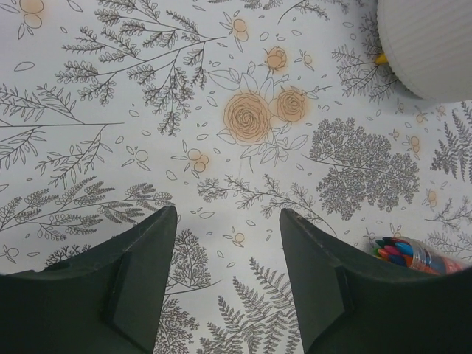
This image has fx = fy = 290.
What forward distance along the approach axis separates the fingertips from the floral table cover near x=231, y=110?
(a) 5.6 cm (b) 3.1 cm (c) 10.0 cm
(c) 10.0 cm
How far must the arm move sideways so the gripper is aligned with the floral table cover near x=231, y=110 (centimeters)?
0.2 cm right
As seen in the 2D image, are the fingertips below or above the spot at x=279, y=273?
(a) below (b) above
(b) above
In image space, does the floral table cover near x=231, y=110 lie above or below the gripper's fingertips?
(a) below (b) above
(b) above
